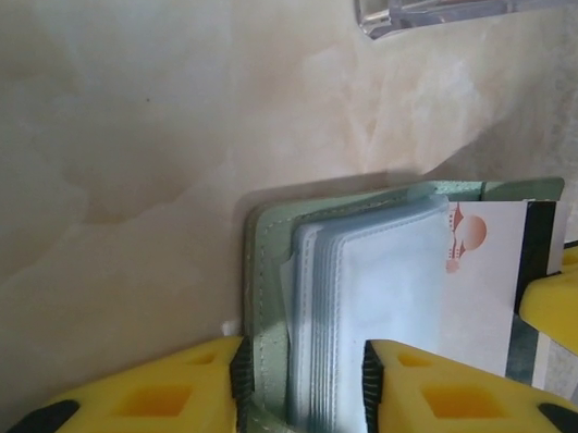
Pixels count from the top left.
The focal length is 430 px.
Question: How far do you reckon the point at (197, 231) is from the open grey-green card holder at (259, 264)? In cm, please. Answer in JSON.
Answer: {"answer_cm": 1.9}

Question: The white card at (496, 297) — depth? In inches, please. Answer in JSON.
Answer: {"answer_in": 6.2}

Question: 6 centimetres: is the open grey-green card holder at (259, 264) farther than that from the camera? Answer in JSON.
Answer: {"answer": true}

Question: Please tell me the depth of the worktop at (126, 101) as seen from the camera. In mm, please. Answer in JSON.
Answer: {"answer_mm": 70}

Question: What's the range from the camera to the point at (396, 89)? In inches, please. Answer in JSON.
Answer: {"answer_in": 4.8}

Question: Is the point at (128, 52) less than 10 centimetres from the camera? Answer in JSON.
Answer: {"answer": true}

